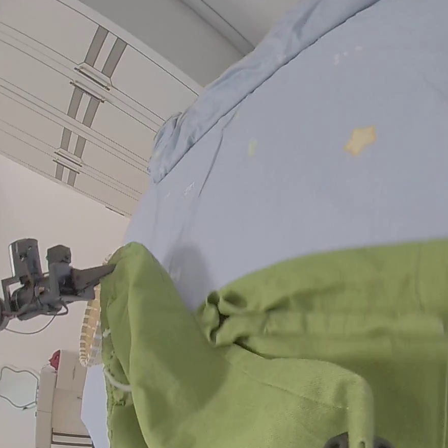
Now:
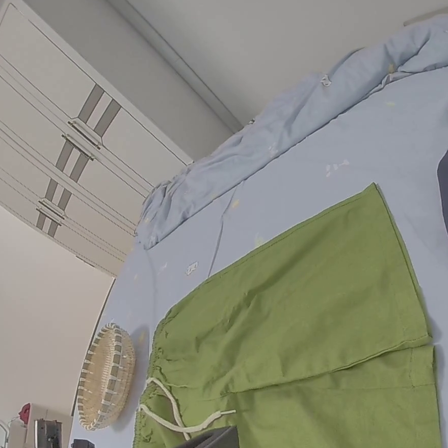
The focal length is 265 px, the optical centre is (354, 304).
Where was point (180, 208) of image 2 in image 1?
[186, 134]
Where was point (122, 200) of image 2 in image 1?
[137, 140]
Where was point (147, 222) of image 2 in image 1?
[157, 156]
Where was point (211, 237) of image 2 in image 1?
[210, 154]
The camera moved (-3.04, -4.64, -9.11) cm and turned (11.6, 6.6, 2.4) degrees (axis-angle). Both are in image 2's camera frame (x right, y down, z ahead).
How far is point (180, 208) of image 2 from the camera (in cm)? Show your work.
Match in image 1: (186, 134)
Lens distortion: too large to triangulate
Depth: about 77.7 cm
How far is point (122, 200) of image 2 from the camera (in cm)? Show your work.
Match in image 1: (137, 140)
Lens distortion: too large to triangulate
Depth: about 122.7 cm
